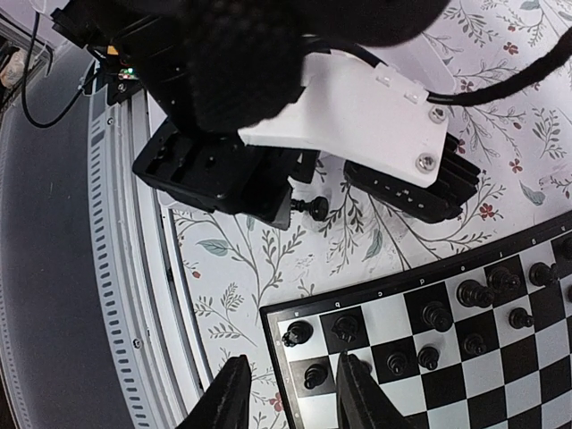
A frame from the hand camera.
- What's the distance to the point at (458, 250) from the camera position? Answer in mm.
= 208
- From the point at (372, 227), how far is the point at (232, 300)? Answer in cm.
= 13.2
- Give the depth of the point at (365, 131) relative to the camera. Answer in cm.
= 10.1
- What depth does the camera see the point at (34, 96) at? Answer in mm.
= 465
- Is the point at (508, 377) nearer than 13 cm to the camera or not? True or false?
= false
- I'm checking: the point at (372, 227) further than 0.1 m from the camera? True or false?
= true
